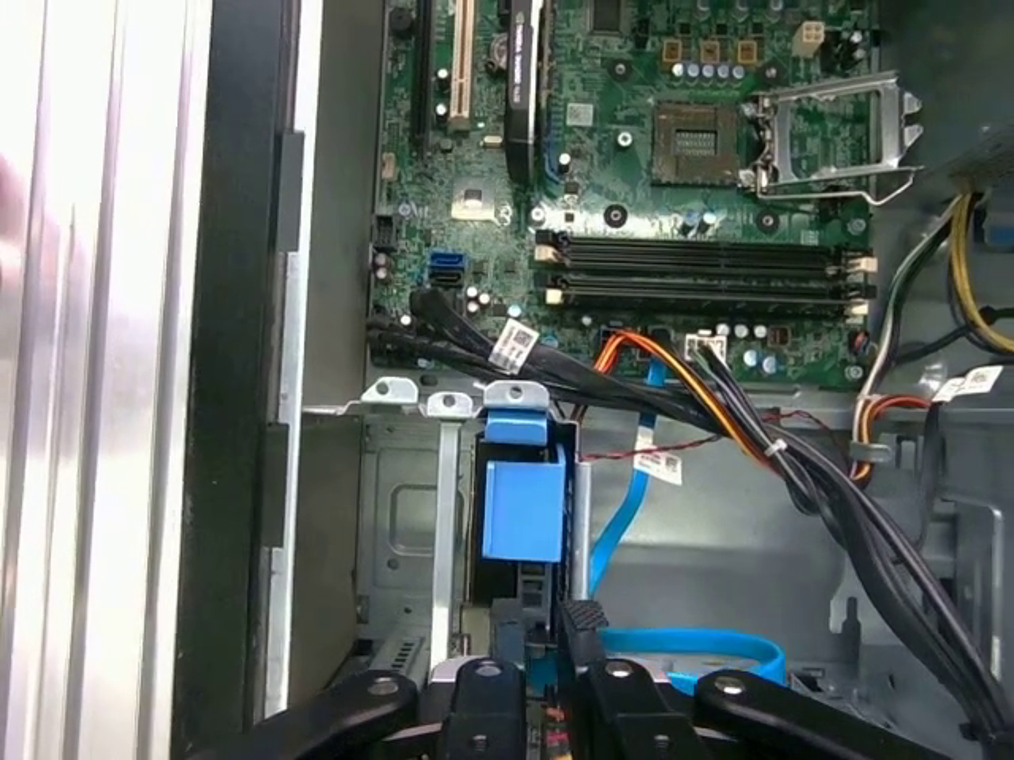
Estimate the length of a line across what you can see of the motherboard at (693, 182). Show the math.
Actual span ≈ 23.3 cm
Opposite edges: (379, 161), (869, 195)
Apparent span = √((869 - 379)² + (195 - 161)²) = 491 px
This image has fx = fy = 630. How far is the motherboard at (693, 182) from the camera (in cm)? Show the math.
Distance = focal length × actual span / apparent span = 630 × 23.3 / 491 = 29.9 cm
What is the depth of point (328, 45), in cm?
20.4
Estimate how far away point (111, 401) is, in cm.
33.7
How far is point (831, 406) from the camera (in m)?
0.31
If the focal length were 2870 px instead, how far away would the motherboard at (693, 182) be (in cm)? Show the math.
Distance = focal length × actual span / apparent span = 2870 × 23.3 / 491 = 136.2 cm
